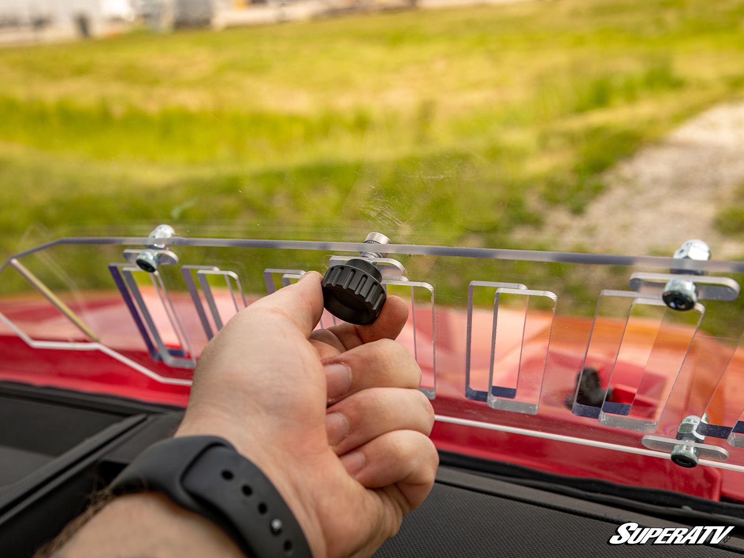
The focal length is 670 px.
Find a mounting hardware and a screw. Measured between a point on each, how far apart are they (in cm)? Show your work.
Mounting hardware: pixel (356, 286), depth ≈ 30.9 cm
Screw: pixel (681, 286), depth ≈ 28.5 cm
Offset across the image ≈ 13.9 cm
Depth offset = 30.9 - 28.5 = 2.4 cm
Straight-line distance = sqrt(offset across the image^2 + depth offset^2) = sqrt(13.9^2 + 2.4^2) = 14.1 cm
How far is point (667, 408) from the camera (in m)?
0.330
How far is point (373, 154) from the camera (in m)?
0.363
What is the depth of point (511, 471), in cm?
38.4
